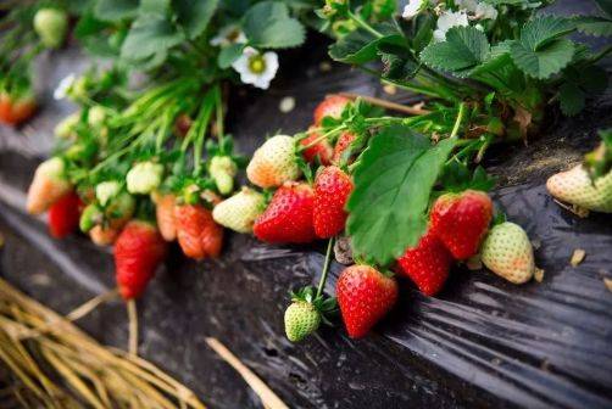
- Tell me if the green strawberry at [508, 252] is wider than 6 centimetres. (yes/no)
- no
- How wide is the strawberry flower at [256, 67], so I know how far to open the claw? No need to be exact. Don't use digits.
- three centimetres
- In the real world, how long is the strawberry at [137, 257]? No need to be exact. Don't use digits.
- five centimetres
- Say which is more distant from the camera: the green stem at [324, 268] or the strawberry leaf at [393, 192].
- the green stem
